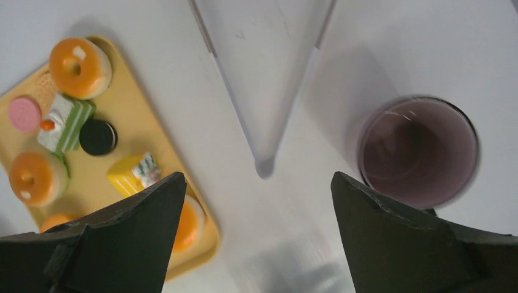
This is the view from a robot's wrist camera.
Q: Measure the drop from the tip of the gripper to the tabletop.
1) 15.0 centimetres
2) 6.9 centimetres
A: 1)
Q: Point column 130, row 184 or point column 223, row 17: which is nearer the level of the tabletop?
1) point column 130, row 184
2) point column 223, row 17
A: 2)
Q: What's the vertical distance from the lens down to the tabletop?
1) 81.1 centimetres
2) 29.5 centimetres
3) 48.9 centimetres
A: 2)
